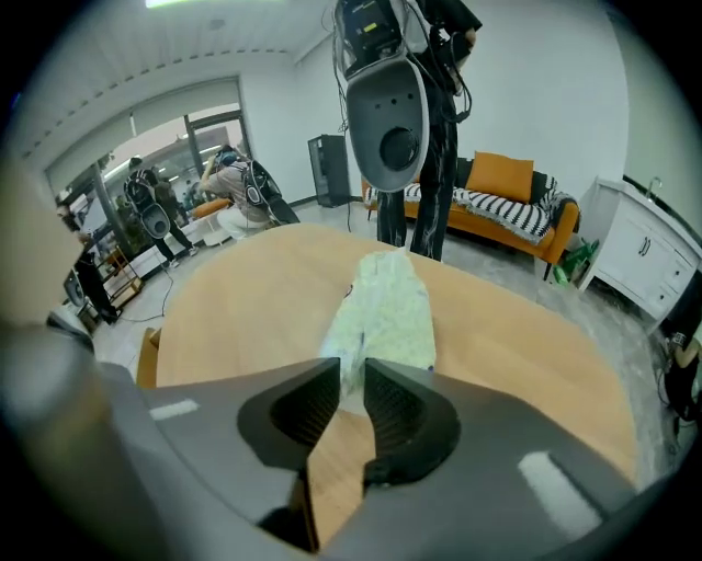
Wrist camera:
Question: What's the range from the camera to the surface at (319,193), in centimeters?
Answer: 244.9 centimeters

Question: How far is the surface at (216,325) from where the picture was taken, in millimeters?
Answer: 222 millimeters

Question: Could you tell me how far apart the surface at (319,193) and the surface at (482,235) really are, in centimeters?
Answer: 232.7 centimeters

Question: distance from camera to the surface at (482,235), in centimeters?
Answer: 93.5 centimeters

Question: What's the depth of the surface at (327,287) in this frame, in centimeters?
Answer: 26.5 centimeters

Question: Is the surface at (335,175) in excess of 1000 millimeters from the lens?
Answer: Yep

